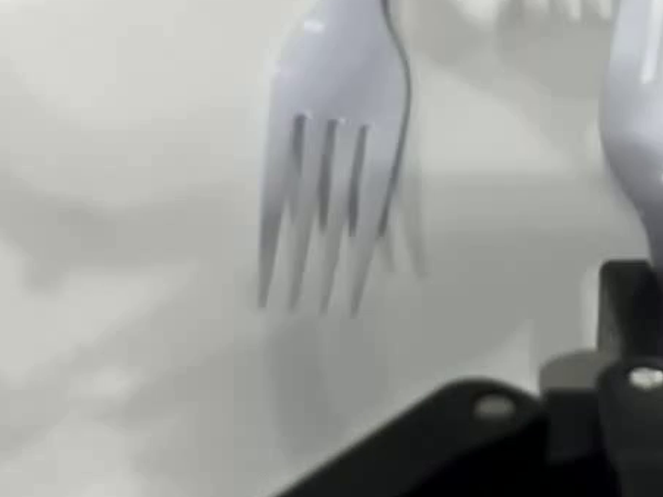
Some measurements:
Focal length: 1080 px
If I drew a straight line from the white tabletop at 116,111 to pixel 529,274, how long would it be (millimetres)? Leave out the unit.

84

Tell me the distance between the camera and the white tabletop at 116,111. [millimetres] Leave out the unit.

204

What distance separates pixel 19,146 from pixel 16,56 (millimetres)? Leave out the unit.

16

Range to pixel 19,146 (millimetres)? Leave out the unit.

206

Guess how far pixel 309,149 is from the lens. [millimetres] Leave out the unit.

204

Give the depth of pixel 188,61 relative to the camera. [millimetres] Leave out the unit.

201

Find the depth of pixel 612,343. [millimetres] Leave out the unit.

147

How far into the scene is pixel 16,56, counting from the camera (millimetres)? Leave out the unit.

201

